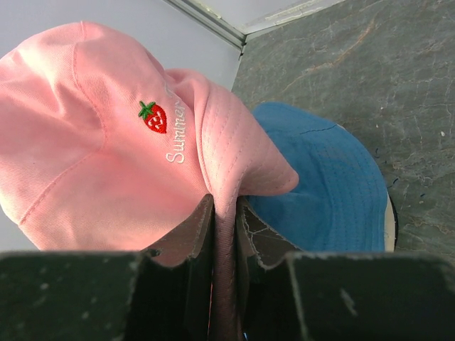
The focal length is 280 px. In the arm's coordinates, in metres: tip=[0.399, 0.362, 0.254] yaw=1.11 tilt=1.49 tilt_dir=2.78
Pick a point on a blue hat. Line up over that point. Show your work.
Blue hat: pixel (335, 212)
Going straight down, the gripper lands at: (307, 230)
Gap right in the picture ≈ 0.008 m
Gap up in the picture ≈ 0.018 m
Picture right, in the arm's axes = (cos(yaw), sin(yaw)) = (cos(1.11), sin(1.11)) = (0.445, 0.896)
Picture up, in the arm's axes = (-sin(yaw), cos(yaw)) = (-0.896, 0.445)
Move = gap right · picture right + gap up · picture up = 0.008 · (0.445, 0.896) + 0.018 · (-0.896, 0.445) = (-0.013, 0.015) m
New position = tip + move = (0.399, 0.362) + (-0.013, 0.015) = (0.386, 0.377) m
Length of the move = √((-0.013)² + 0.015²) = 0.01985 m
Lined up before the move (within 0.02 m)? 0.01985 < 0.02, so yes
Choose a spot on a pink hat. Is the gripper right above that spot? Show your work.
Pink hat: pixel (116, 141)
Going straight down, the gripper lands at: (307, 230)
Gap right in the picture ≈ -0.020 m
Gap up in the picture ≈ 0.028 m
Picture right, in the arm's axes = (cos(yaw), sin(yaw)) = (cos(1.11), sin(1.11)) = (0.445, 0.896)
Picture up, in the arm's axes = (-sin(yaw), cos(yaw)) = (-0.896, 0.445)
Move = gap right · picture right + gap up · picture up = -0.020 · (0.445, 0.896) + 0.028 · (-0.896, 0.445) = (-0.034, -0.005) m
New position = tip + move = (0.399, 0.362) + (-0.034, -0.005) = (0.365, 0.357) m
Length of the move = √((-0.034)² + (-0.005)²) = 0.034 m
Lined up (within 0.02 m)? 0.034 ≥ 0.02, so no
